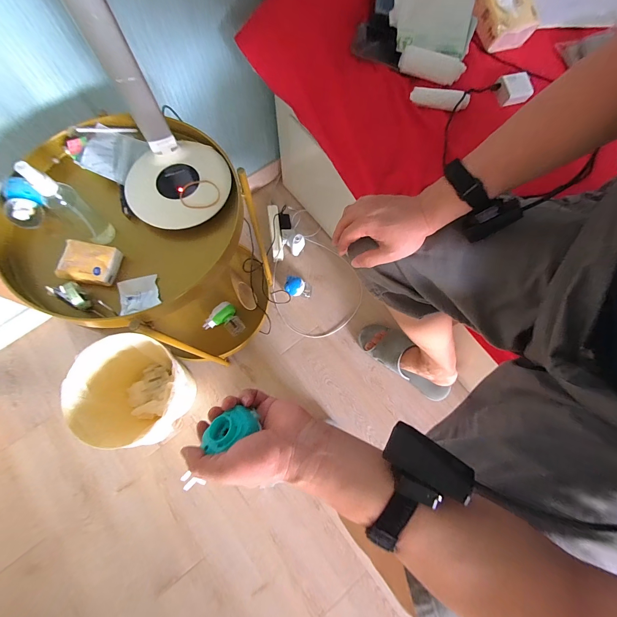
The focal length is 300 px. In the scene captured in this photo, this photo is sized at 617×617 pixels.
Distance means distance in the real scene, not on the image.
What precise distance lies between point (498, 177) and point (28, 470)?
120.3cm

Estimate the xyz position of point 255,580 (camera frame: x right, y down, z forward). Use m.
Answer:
(-0.131, 0.670, 0.737)

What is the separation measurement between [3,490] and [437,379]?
1.178 meters

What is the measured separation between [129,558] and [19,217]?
80.1 cm

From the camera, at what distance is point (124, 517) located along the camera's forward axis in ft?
2.493

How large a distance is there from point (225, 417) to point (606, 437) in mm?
434

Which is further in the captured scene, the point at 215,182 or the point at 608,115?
the point at 215,182

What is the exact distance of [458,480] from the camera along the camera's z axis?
0.239m

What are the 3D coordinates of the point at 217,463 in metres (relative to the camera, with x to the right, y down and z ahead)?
(-0.084, 0.144, 0.279)

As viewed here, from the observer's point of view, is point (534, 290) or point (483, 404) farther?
point (483, 404)

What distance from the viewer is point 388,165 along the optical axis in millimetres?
578

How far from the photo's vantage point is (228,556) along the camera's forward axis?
75.2cm

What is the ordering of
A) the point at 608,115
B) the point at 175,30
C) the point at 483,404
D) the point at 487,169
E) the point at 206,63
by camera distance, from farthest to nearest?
1. the point at 206,63
2. the point at 175,30
3. the point at 483,404
4. the point at 487,169
5. the point at 608,115

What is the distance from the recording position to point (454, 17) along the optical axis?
1.833 ft

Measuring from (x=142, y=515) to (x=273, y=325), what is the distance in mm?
591

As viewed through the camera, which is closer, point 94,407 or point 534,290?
point 534,290

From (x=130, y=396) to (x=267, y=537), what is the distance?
0.508 metres

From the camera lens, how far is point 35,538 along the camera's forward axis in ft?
2.405

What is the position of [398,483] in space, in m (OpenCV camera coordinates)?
(0.076, 0.148, 0.253)

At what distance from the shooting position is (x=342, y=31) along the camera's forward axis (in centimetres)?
61.2

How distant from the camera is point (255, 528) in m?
0.776

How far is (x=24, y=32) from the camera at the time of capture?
18.38 inches

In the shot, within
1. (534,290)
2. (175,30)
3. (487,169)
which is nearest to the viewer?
(487,169)
